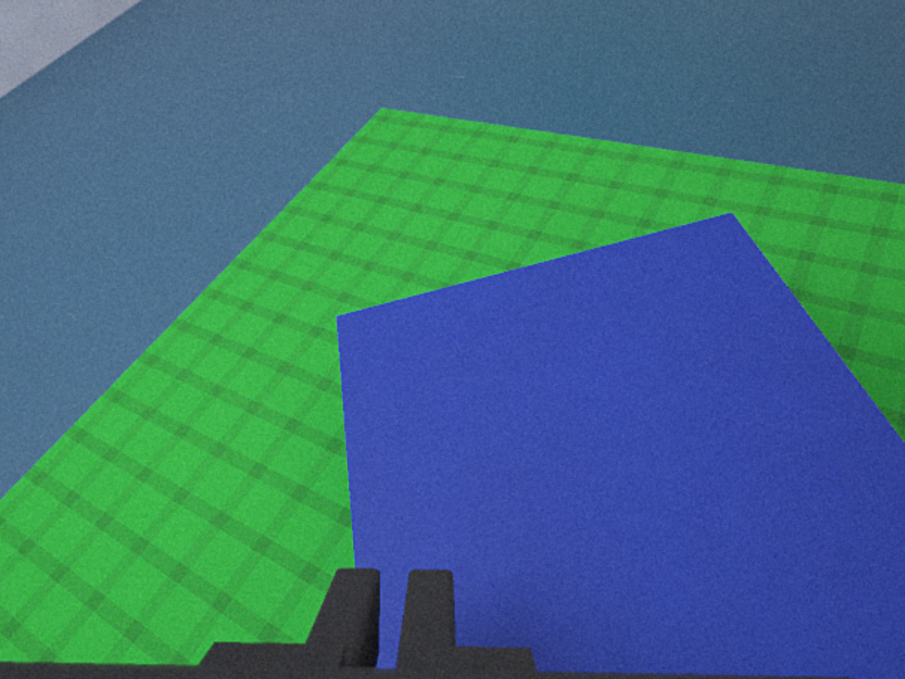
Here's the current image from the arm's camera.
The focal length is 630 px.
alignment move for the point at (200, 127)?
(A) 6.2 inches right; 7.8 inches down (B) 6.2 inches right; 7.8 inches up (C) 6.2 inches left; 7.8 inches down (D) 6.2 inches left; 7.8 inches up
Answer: D
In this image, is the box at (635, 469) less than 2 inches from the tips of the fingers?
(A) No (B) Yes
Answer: A
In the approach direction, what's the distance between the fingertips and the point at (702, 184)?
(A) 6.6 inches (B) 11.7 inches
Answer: A
